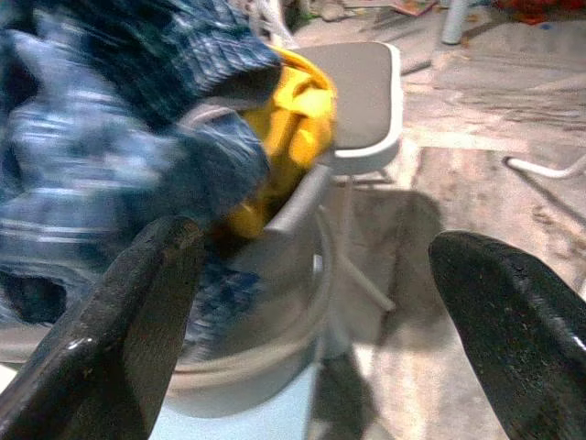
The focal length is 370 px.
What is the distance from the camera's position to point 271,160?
9.93 inches

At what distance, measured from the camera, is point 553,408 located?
0.199 feet

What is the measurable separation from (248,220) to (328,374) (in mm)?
628

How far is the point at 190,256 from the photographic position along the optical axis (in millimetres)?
88

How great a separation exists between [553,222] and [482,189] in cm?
18.3

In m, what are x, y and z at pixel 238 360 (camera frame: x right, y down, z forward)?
(-0.039, 0.094, 0.249)

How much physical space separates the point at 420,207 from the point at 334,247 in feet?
2.197

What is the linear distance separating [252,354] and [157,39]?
20.5 centimetres

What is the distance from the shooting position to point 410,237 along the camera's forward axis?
0.941 m

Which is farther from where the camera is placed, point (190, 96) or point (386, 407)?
point (386, 407)

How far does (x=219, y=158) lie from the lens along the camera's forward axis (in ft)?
0.512

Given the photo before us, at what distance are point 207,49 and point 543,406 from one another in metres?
0.224

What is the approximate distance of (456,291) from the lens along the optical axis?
0.091m

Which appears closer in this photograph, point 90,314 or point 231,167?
point 90,314

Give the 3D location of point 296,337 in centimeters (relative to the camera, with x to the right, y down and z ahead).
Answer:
(0.0, 8.9, 28.5)

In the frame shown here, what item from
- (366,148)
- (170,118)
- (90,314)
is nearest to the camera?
(90,314)

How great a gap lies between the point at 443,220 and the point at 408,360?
383 mm

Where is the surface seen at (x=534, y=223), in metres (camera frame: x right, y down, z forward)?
(0.595, 0.006, 0.925)

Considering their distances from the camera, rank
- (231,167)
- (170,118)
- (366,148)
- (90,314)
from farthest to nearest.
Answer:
(366,148) > (170,118) > (231,167) > (90,314)

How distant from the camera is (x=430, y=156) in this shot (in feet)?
3.704

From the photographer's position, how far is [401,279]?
87.4 cm

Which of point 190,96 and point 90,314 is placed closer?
point 90,314

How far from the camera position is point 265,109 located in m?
0.257
